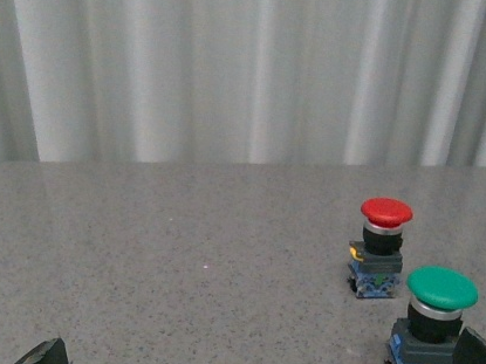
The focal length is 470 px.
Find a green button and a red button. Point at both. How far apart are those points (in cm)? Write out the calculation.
Green button: pixel (442, 288), depth ~ 26.8 cm
Red button: pixel (385, 212), depth ~ 35.3 cm
Offset in the image plane ~ 5.1 cm
Depth offset = 35.3 - 26.8 = 8.5 cm
Straight-line distance = sqrt(offset in the image plane**2 + depth offset**2) = sqrt(5.1**2 + 8.5**2) = 9.9 cm
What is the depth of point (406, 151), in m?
0.683
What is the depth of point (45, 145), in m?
0.669
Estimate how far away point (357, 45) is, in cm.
60.8
